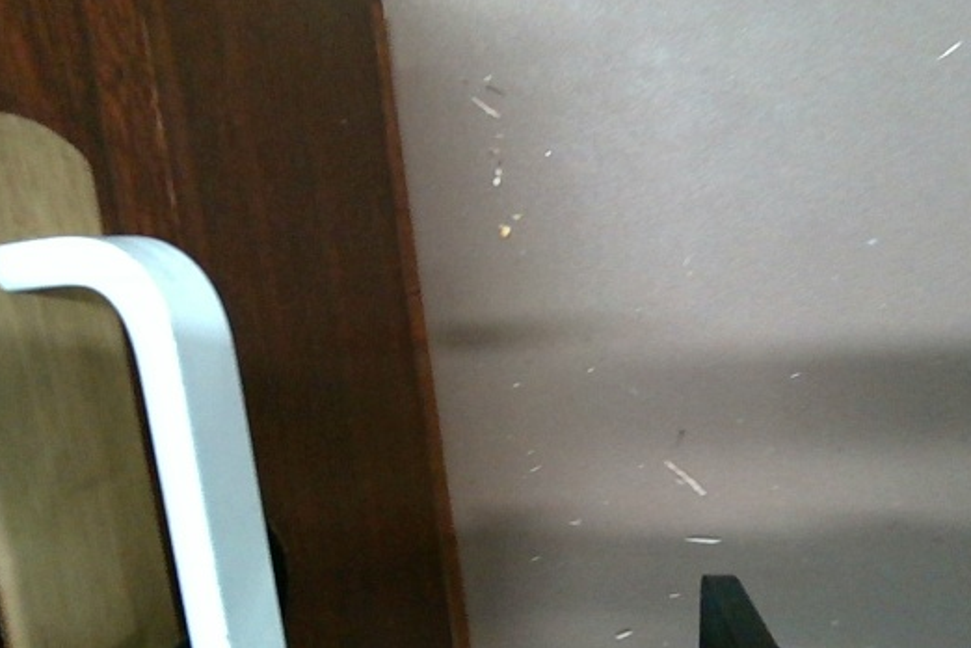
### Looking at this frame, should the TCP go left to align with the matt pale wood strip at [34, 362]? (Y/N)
Y

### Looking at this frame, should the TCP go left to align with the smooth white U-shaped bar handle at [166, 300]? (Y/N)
Y

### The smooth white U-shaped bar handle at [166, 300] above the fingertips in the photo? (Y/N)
Y.

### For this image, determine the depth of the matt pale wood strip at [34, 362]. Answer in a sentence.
The camera is 0.118 meters from the matt pale wood strip at [34, 362].

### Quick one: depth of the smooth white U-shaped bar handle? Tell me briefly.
Looks like 0.110 meters.

